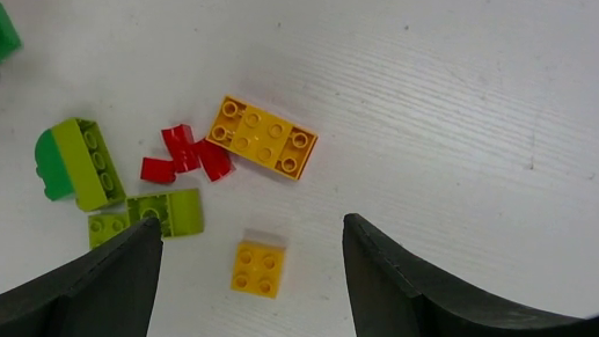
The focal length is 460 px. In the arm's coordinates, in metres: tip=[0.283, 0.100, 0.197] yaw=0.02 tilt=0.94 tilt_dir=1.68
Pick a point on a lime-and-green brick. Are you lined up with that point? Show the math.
Lime-and-green brick: pixel (176, 209)
Where the gripper would land if lowered straight down: (294, 209)
Gap right in the picture ≈ -0.078 m
Gap up in the picture ≈ 0.003 m
Picture right, in the arm's axes = (cos(yaw), sin(yaw)) = (cos(0.02), sin(0.02)) = (1.000, 0.020)
Picture up, in the arm's axes = (-sin(yaw), cos(yaw)) = (-0.020, 1.000)
Move = gap right × picture right + gap up × picture up = -0.078 × (1.000, 0.020) + 0.003 × (-0.020, 1.000) = (-0.078, 0.001) m
New position = tip + move = (0.283, 0.100) + (-0.078, 0.001) = (0.205, 0.101) m
Length of the move = √((-0.078)² + 0.001²) = 0.078 m
Lined up (within 0.02 m)? 0.078 ≥ 0.02, so no
